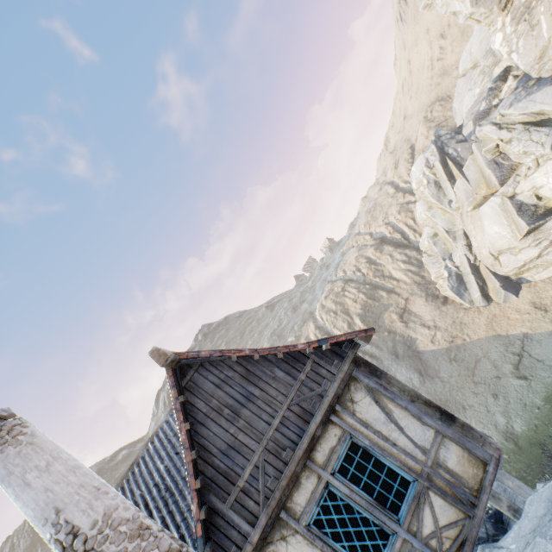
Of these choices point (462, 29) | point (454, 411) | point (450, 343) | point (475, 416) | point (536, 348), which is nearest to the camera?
point (536, 348)

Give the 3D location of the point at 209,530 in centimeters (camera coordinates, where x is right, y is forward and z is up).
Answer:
(-107, 441, -407)

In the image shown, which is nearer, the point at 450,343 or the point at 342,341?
the point at 342,341

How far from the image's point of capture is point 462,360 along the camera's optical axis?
2245 cm

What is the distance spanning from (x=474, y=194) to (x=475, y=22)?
44.2ft

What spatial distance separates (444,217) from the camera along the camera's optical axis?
2827cm

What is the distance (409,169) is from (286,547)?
4945 centimetres

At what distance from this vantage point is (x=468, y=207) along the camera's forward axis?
80.9 ft

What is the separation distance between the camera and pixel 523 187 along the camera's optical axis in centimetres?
2005

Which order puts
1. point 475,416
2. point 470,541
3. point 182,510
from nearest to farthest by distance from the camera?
1. point 470,541
2. point 182,510
3. point 475,416

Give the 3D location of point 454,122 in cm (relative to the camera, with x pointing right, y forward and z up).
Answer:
(2271, 3519, 1963)

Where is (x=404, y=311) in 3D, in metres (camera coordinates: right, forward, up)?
(14.70, 31.67, -4.11)

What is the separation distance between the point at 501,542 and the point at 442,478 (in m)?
0.94

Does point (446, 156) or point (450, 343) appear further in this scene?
point (446, 156)

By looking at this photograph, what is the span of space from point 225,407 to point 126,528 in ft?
7.15

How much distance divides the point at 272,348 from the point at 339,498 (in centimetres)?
274

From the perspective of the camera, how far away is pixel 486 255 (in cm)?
2317

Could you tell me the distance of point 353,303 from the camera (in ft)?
133

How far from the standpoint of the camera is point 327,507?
466cm

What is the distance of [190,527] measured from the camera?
5.43 metres

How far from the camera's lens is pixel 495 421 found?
17625 mm

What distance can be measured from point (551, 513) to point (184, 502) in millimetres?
6171

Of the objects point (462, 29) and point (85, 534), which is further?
point (462, 29)
